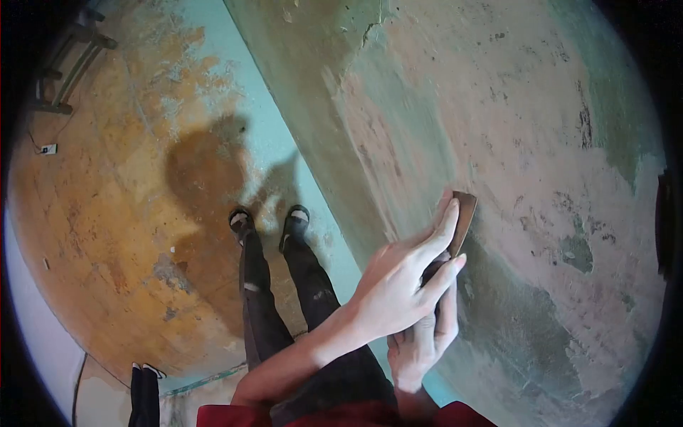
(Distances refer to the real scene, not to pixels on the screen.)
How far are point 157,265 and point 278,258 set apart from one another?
708 millimetres

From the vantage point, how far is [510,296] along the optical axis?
0.188m

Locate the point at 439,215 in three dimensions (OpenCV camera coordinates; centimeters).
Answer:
(10.2, -0.9, 20.6)

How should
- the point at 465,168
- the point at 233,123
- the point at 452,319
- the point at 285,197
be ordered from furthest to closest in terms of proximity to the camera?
1. the point at 285,197
2. the point at 233,123
3. the point at 452,319
4. the point at 465,168

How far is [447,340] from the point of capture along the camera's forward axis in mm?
194

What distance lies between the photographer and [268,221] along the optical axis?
41.14 inches

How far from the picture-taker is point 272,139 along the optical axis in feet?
2.899

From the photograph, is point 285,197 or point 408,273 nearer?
point 408,273

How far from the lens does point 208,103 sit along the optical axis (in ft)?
2.382

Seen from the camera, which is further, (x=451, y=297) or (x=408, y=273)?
(x=451, y=297)

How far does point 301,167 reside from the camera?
991 millimetres

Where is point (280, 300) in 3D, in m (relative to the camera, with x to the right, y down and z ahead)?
(-0.343, 0.447, 1.193)

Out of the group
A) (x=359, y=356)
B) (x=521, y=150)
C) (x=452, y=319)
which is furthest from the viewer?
(x=359, y=356)

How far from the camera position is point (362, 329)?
0.625ft

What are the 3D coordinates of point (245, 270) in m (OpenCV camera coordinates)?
(-0.311, 0.154, 0.670)

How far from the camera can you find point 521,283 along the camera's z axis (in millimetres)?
166

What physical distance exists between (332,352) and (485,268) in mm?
203

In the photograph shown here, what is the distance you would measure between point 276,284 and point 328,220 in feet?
1.546

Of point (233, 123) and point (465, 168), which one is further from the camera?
point (233, 123)

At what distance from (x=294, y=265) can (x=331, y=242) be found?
0.334 meters

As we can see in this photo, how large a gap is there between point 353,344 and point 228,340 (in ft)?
4.646

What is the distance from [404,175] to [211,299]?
123.2 centimetres

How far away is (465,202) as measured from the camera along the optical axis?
0.190 m
